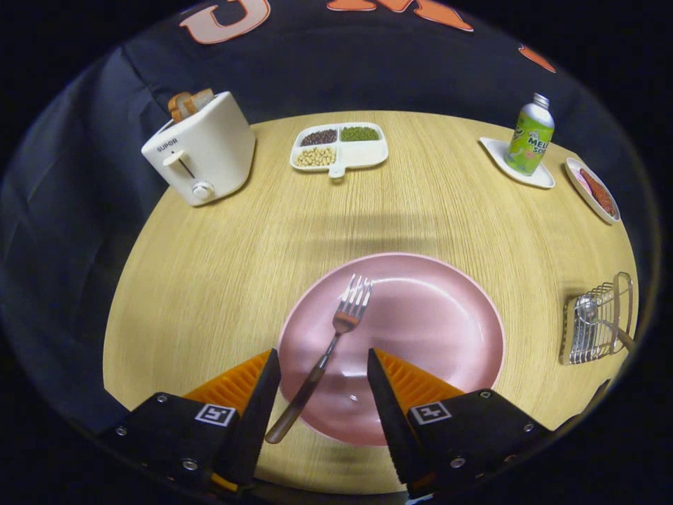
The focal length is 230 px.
Camera distance of the pink plate near (444, 315), in millimeters?
Answer:
~197mm.
Report the depth difference of the white toaster near (201, 151) with respect to the metal fork near (329, 350). Use millimeters.
Answer:
~57mm.
Estimate the distance from the camera to point (384, 348). Use millimeters.
Answer:
~192mm.
Estimate the camera's range to point (378, 186). Use millimeters.
Answer:
~309mm.
Tell me the distance from the viewpoint to point (418, 393). Use millimeters.
Answer:
~82mm.
Camera-to-point (445, 318) range, in millimeters?
Answer:
~195mm.
